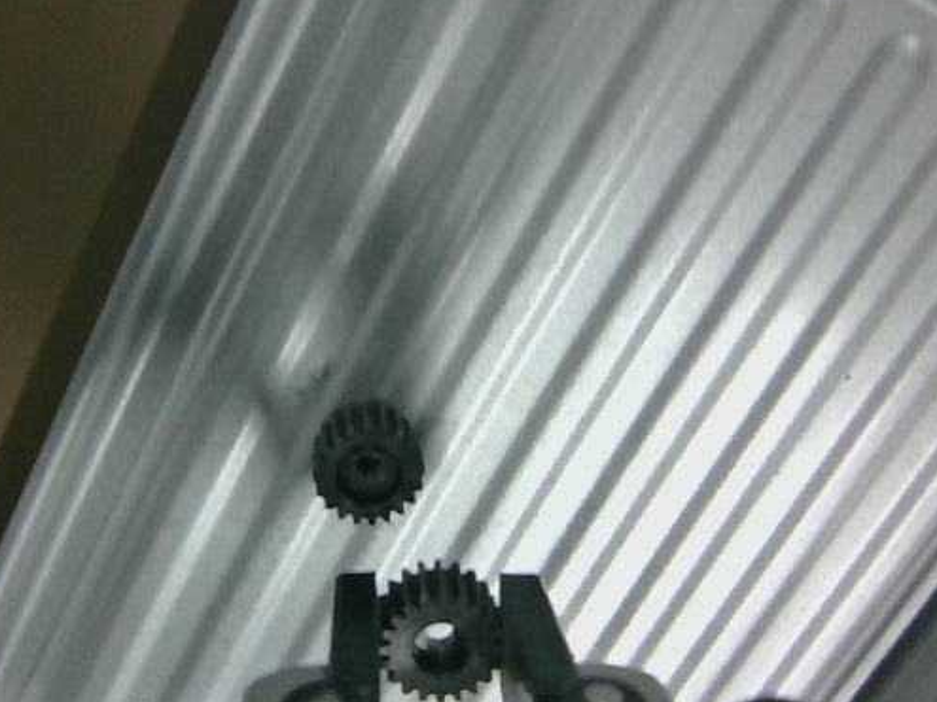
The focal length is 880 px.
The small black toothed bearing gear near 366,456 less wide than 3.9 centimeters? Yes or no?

Yes

